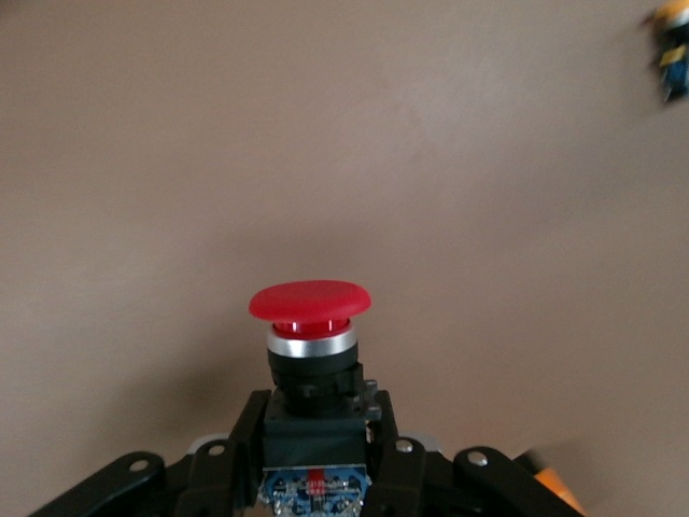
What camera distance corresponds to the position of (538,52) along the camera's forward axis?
0.359m

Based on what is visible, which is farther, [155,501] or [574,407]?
[574,407]

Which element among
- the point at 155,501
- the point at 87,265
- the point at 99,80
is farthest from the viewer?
the point at 87,265

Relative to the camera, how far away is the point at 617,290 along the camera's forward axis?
396 mm

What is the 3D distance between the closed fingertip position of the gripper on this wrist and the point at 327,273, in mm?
228

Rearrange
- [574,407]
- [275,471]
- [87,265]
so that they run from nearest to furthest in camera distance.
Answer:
[275,471], [87,265], [574,407]

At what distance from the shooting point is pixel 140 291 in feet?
1.265

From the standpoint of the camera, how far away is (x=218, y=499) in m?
0.090

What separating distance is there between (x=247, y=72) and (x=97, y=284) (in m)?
0.236

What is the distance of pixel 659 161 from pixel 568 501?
331 mm

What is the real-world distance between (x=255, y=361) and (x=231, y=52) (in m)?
0.279

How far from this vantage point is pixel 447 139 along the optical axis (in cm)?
37.0

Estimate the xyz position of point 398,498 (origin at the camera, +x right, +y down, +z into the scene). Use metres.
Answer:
(0.011, 0.051, 0.089)

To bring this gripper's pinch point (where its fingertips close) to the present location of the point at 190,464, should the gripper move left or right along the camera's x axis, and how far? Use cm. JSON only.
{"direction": "left", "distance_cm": 3.4}

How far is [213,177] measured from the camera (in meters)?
0.371

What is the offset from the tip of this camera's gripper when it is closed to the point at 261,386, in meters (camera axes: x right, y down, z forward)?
(-0.072, 0.062, 0.239)

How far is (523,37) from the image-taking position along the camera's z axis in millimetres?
357

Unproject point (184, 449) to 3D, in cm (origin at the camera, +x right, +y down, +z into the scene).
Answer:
(-16.2, 18.9, 41.1)

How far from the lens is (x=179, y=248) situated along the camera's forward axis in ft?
1.247

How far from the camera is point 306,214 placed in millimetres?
378

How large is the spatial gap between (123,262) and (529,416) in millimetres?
420

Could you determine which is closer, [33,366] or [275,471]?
[275,471]

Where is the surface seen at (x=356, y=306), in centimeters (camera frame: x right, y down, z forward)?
(0.3, 1.5, 13.5)

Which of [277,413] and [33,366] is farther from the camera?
[33,366]

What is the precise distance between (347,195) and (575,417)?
31.9cm

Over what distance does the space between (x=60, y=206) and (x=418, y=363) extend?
0.360 meters

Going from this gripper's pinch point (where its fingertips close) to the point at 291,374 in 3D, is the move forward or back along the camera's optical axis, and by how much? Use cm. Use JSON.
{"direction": "back", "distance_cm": 3.5}
